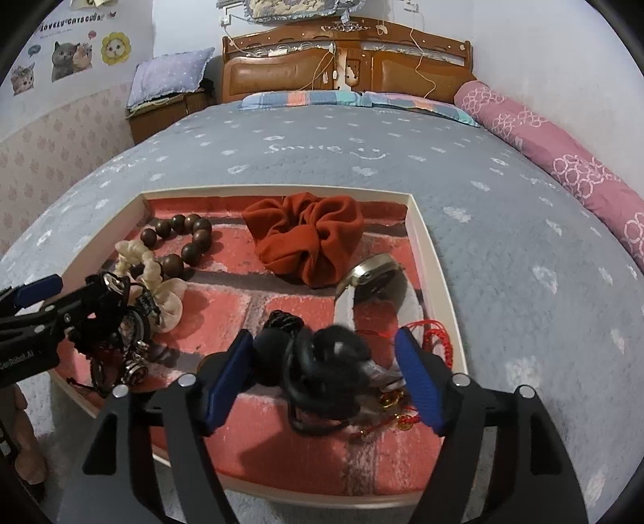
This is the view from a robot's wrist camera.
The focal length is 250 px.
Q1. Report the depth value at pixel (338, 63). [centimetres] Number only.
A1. 120.3

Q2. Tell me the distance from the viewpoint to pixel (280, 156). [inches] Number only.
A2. 16.2

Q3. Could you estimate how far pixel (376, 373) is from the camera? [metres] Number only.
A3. 0.107

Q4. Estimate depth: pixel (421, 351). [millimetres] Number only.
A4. 89

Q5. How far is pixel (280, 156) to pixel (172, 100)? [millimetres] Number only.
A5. 1447

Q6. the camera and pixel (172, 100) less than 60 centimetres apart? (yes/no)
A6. No

